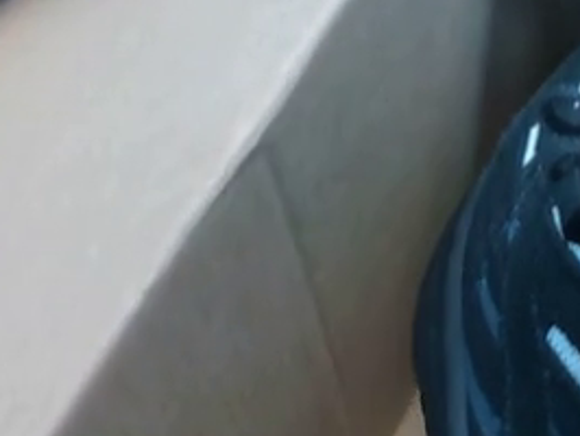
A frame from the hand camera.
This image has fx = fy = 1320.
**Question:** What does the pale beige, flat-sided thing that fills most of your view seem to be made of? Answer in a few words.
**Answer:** Cardboard or thick paper

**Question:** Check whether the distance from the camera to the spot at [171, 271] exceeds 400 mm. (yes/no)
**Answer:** No

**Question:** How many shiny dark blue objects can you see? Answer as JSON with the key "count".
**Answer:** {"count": 1}

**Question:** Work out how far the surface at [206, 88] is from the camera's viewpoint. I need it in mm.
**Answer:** 249

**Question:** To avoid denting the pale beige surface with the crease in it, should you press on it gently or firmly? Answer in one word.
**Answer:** Gently

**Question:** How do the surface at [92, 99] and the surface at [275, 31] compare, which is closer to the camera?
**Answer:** surface at [275, 31]

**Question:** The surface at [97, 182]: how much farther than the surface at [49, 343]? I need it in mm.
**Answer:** 38

